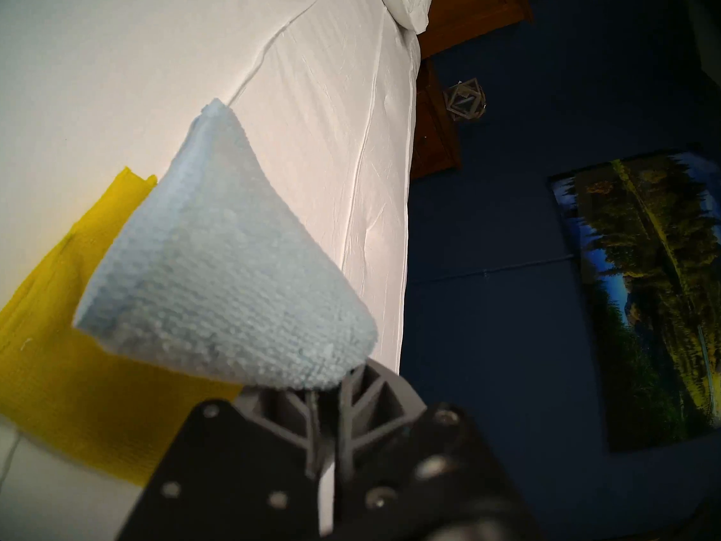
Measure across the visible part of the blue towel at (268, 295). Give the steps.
True span ~ 8.2 cm
Edges: (137, 208), (367, 361)
Span in the image = sqrt((367 - 137)**2 + (361 - 208)**2) = 276 px
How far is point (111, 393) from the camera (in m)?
0.126
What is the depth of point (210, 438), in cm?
6.7
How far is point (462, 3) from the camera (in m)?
1.365
